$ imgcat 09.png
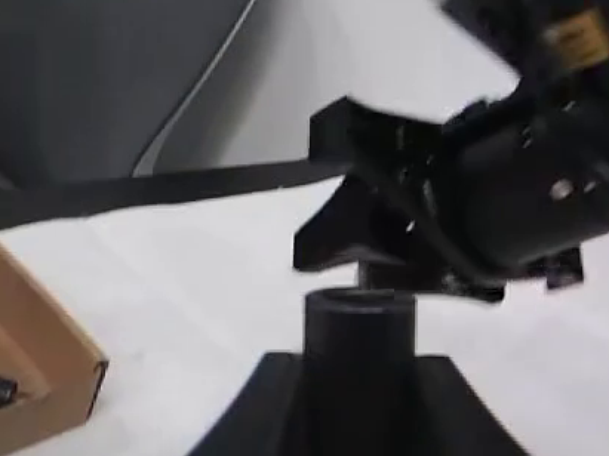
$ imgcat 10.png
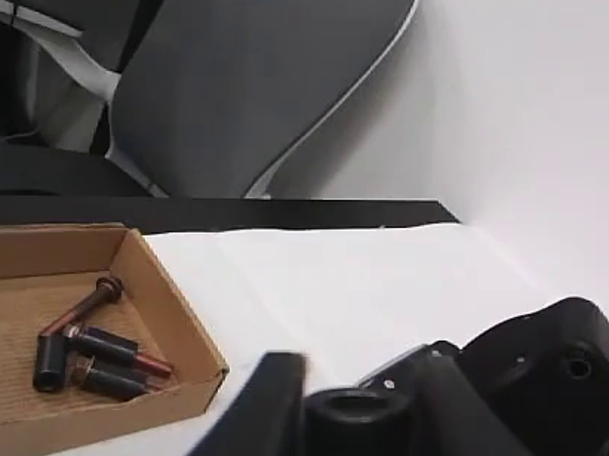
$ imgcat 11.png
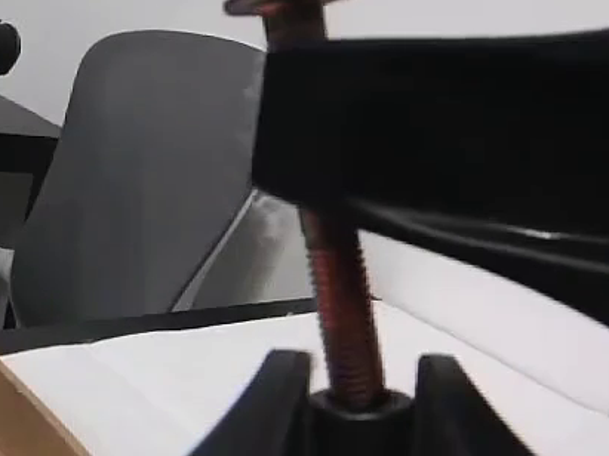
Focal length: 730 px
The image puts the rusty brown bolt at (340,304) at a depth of 4 inches.
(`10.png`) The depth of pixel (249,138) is 42 inches.
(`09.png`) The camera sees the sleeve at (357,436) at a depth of 4 inches.
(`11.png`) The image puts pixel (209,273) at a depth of 47 inches.
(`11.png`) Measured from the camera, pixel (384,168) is 4 inches away.
